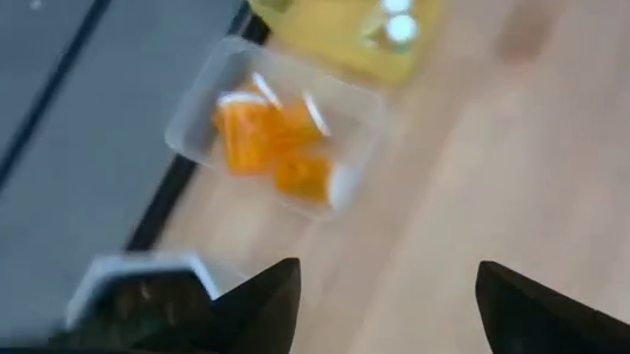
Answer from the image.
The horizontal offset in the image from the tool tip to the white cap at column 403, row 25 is 1.5 in to the right.
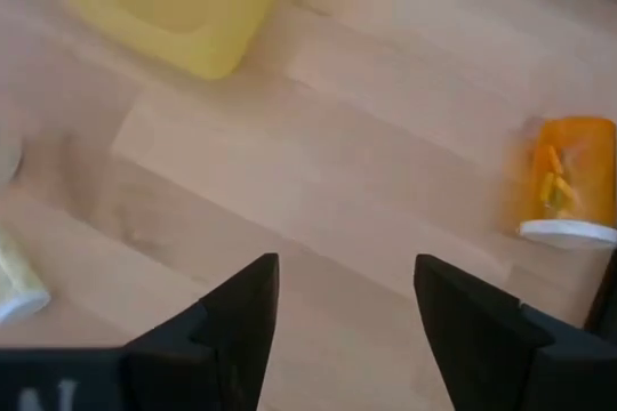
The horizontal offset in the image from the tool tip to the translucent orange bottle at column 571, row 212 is 5.0 in to the right.
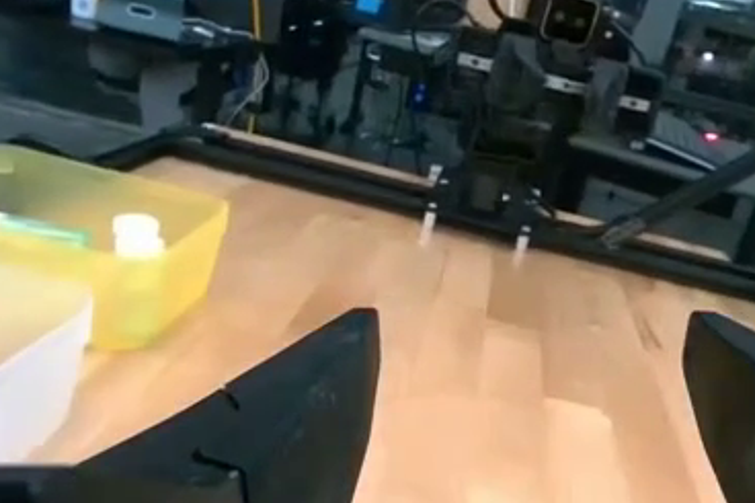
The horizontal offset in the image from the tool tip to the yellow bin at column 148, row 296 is 8.2 in to the left.
